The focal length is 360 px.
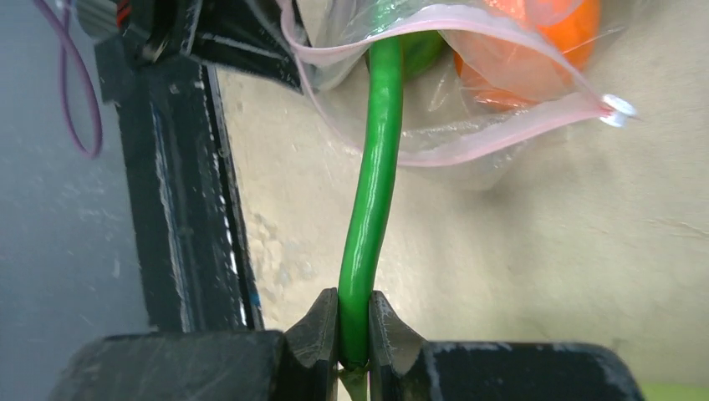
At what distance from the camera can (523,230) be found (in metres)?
0.24

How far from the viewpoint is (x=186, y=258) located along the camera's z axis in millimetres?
336

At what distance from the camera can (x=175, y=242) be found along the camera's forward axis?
339mm

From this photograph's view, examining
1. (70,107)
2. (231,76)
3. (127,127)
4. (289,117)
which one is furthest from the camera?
(70,107)

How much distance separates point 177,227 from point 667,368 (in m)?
0.38

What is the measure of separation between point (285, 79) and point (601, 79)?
7.83 inches

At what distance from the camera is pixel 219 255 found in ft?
1.06

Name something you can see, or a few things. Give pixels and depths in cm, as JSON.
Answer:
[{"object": "long green bean", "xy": [372, 210], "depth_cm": 11.7}, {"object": "orange fruit", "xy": [577, 32], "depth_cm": 20.0}]

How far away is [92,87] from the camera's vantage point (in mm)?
380

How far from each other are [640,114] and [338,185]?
0.673 feet

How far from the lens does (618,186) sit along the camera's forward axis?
22.2 cm

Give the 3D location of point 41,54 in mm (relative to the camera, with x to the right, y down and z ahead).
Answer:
(-364, -171, 409)

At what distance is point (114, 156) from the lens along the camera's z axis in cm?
36.7

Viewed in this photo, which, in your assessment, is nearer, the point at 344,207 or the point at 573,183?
the point at 573,183

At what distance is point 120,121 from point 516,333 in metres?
0.41

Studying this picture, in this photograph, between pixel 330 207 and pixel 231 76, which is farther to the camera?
pixel 231 76

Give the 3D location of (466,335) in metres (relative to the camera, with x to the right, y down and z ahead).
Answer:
(0.074, 0.091, 0.253)

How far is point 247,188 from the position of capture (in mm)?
320
